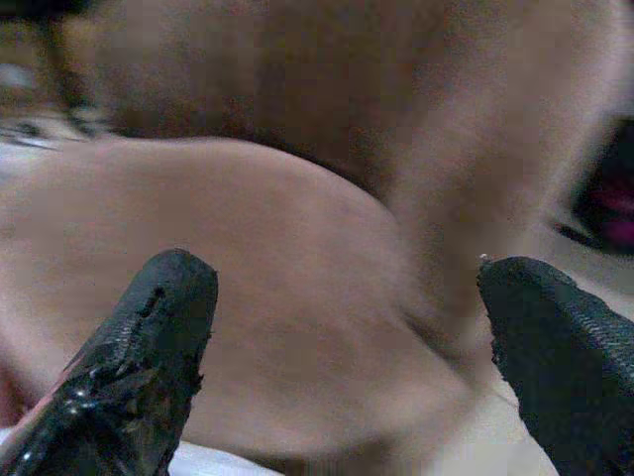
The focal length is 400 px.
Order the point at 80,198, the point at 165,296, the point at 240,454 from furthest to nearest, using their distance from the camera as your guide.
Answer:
1. the point at 80,198
2. the point at 240,454
3. the point at 165,296

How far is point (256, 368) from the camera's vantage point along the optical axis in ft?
1.153

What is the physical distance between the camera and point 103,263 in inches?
16.89

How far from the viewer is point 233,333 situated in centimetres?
37.1

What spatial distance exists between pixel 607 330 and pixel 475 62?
399mm

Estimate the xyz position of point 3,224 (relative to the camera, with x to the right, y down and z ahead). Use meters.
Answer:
(-0.392, -0.012, 0.498)

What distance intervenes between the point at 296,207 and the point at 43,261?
30.4cm

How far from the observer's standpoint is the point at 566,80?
327 millimetres

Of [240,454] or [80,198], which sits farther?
[80,198]

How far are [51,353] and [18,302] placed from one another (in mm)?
81

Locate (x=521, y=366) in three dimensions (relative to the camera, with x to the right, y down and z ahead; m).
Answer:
(0.043, 0.028, 0.084)

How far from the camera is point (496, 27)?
16.26 inches

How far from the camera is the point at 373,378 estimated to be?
366 millimetres

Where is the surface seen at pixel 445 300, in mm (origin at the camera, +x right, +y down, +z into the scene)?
(114, 60, 359)

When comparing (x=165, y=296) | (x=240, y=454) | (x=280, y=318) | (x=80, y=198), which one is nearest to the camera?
(x=165, y=296)

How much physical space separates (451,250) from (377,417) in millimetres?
159

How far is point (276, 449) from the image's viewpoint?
1.053 feet

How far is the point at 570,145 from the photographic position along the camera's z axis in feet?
1.006

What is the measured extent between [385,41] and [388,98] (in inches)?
3.46

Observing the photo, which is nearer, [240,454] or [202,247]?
[240,454]

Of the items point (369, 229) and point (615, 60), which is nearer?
point (615, 60)

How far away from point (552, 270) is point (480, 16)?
18.16 inches

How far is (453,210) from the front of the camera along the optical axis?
341mm
